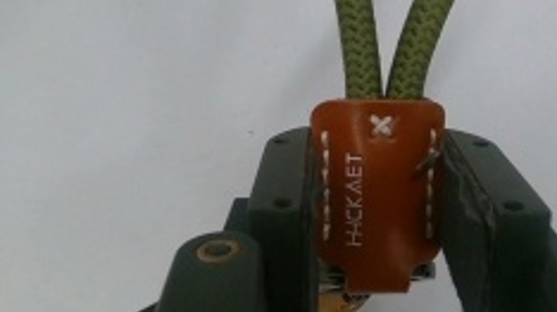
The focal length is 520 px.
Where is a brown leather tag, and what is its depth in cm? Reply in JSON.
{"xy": [374, 136], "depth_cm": 9.3}
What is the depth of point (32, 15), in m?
0.15
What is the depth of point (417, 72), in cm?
9.7
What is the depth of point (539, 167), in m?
0.17
